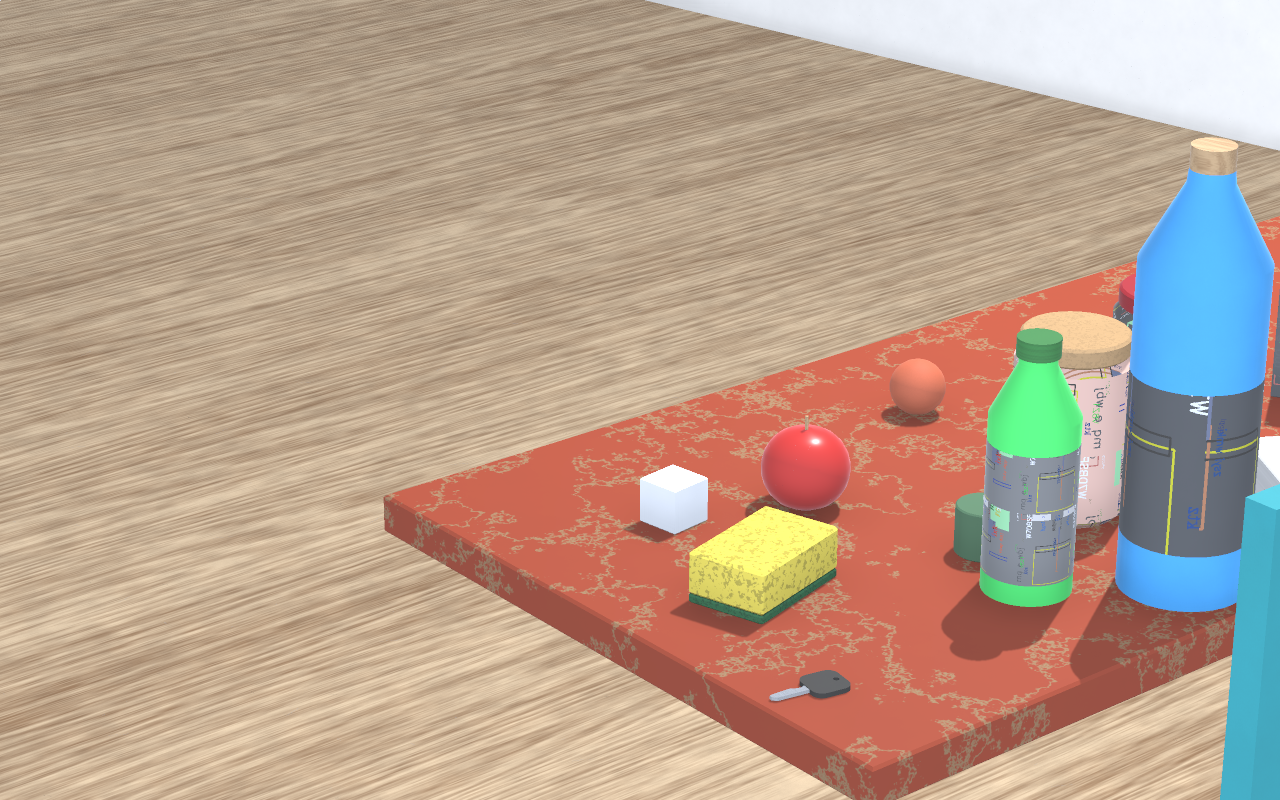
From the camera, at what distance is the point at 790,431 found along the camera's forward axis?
7.248 ft

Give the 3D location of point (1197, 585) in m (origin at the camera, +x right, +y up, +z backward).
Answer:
(0.369, -0.123, -2.068)

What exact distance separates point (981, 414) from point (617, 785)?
1.307m

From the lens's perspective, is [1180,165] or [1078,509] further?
[1180,165]

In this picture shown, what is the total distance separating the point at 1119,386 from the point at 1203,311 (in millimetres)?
174

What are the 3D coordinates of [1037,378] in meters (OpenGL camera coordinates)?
(0.259, 0.014, -2.036)

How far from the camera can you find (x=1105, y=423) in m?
2.164

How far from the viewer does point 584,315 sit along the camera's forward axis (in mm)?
4978

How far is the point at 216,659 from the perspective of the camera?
3874mm

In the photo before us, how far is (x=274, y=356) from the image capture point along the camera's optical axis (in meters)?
4.811

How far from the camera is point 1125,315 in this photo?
91.29 inches

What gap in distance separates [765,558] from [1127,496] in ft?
0.805

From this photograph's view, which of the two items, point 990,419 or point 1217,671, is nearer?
point 990,419

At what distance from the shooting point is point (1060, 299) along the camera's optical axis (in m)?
2.618

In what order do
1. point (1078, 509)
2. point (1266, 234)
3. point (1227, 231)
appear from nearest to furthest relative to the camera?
1. point (1227, 231)
2. point (1078, 509)
3. point (1266, 234)

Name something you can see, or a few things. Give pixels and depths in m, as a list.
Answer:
- block (673,499): 2.174 m
- bottle (1031,479): 2.046 m

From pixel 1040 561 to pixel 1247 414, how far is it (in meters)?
0.167

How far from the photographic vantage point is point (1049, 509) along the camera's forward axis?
2.055 meters
